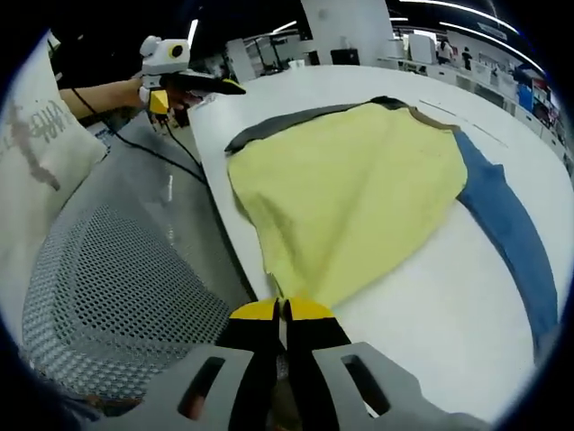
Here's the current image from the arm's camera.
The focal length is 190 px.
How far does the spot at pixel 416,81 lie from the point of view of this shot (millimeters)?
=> 527mm.
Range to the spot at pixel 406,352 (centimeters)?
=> 9cm.
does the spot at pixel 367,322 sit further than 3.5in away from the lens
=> Yes.
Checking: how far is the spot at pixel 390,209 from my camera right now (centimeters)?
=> 16cm.
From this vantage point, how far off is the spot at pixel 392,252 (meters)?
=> 0.14m.
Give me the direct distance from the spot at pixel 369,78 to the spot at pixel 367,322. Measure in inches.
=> 34in.
